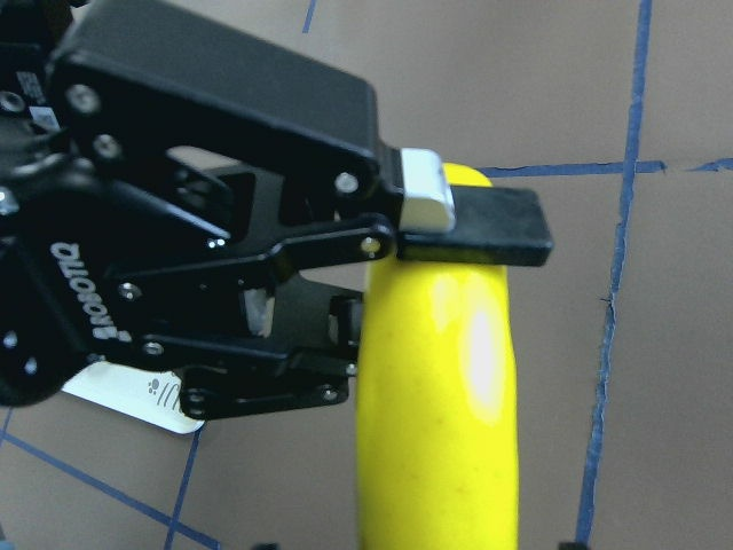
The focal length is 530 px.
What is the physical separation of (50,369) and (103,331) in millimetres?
16

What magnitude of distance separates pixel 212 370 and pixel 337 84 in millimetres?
94

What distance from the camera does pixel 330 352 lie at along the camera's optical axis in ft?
0.550

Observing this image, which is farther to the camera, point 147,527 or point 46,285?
point 147,527

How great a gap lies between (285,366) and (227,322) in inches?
0.90

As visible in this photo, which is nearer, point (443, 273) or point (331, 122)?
point (331, 122)

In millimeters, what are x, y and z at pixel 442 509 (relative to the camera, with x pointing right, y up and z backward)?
(17, -55, -122)

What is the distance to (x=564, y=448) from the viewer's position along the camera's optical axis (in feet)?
1.280

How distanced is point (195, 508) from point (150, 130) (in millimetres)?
548

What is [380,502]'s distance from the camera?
0.129m

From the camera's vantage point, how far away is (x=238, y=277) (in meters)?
0.128

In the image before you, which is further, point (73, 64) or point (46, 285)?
point (46, 285)

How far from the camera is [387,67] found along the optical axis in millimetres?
591

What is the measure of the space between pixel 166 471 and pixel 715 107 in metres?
0.629

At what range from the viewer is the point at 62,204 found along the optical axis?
11.1cm

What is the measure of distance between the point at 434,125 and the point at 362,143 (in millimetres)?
444

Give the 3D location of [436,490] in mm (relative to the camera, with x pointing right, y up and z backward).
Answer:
(16, -50, -123)

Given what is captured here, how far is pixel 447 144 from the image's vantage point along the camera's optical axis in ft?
1.707

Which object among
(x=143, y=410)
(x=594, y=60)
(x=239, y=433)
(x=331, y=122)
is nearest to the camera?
(x=331, y=122)

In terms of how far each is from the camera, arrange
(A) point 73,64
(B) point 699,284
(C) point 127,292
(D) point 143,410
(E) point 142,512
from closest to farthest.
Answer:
(A) point 73,64 < (C) point 127,292 < (B) point 699,284 < (E) point 142,512 < (D) point 143,410

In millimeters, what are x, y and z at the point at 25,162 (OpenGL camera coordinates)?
(-71, 23, -110)

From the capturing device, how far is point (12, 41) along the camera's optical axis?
192 mm

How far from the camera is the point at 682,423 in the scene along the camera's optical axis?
0.357 metres
